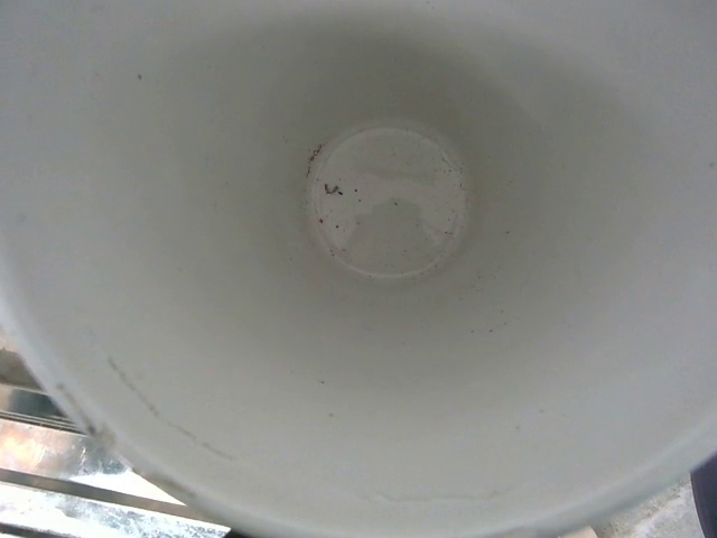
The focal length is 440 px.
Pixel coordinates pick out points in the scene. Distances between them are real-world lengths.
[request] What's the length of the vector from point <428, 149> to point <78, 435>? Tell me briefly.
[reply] Roughly 17.7 cm.
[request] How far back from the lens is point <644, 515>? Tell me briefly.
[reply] About 16.2 cm from the camera.
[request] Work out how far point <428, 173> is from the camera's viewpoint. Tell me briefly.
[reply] Around 15.8 cm.
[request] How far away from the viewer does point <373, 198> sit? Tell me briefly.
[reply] Point <373, 198> sits about 15.8 cm away.
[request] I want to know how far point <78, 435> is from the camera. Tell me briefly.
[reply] Point <78, 435> sits about 17.4 cm away.
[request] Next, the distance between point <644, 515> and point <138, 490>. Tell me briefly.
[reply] 19.6 cm or so.
